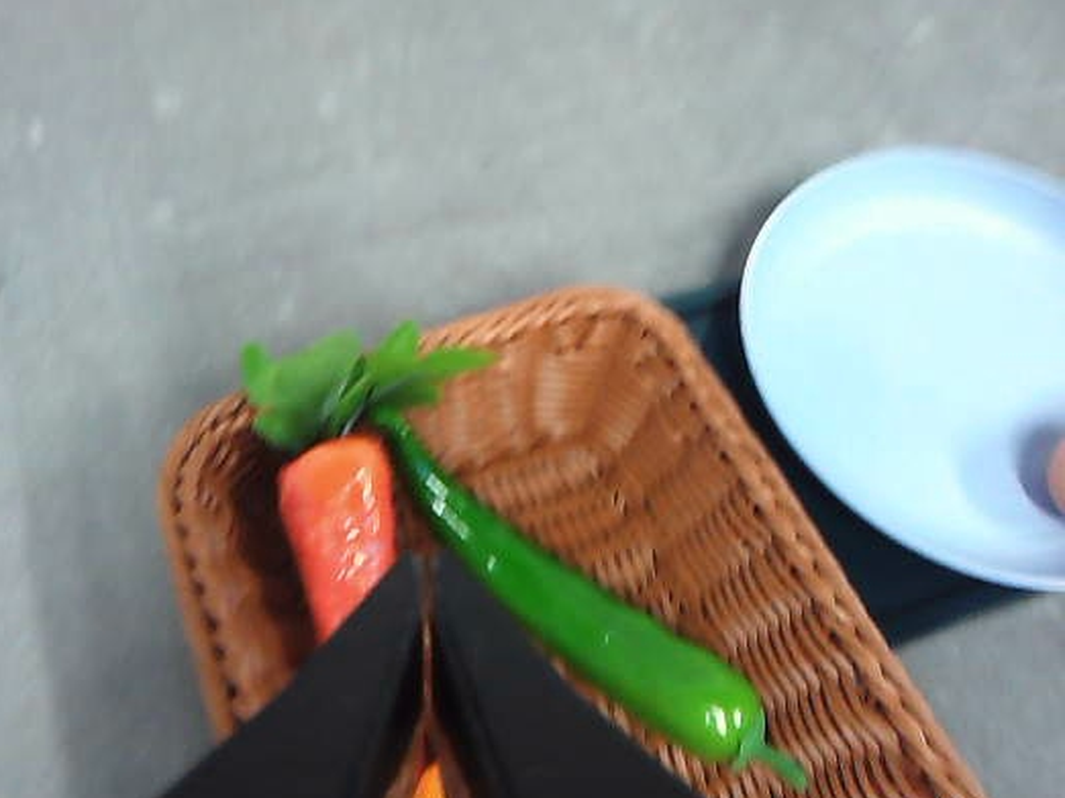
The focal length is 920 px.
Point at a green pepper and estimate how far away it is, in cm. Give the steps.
Pixel: (664, 678)
Opposite edges: (404, 478), (805, 783)
Size in the image = sqrt((805 - 404)^2 + (783 - 478)^2) = 504 px
Actual size: about 15.8 cm
Depth = focal length * actual size / size in the image = 920 * 15.8 / 504 = 28.8 cm
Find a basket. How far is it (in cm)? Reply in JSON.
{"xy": [600, 433], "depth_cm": 37.3}
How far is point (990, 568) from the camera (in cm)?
34.6
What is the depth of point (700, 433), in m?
0.333
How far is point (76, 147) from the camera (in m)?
0.473
